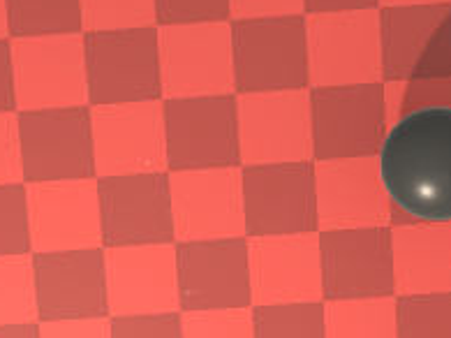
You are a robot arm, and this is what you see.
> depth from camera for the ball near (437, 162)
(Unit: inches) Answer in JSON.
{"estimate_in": 14}
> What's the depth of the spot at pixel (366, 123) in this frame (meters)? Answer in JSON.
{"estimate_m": 0.39}
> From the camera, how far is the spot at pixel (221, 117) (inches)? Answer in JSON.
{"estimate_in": 15}
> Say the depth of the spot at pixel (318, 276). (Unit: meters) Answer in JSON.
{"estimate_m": 0.40}
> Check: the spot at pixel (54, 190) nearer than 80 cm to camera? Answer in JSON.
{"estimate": true}
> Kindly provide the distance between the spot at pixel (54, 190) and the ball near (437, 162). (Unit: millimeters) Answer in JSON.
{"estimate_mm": 141}
